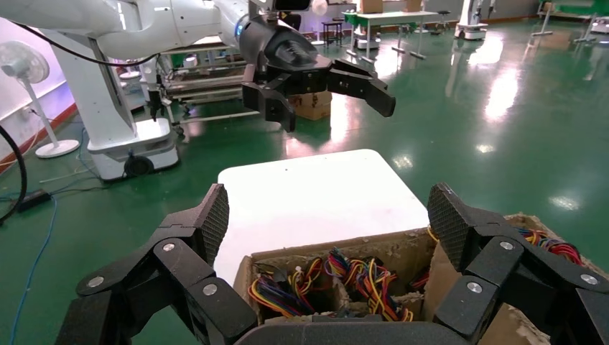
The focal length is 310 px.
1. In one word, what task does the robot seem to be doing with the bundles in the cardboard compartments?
Sorting
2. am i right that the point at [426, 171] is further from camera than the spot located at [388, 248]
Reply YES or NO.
YES
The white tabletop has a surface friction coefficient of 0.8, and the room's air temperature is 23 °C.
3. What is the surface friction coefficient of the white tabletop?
The white tabletop's surface friction coefficient is 0.8.
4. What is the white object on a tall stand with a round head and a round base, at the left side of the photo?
It is a pedestal fan.
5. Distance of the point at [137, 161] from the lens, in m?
2.10 m
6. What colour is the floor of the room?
Green
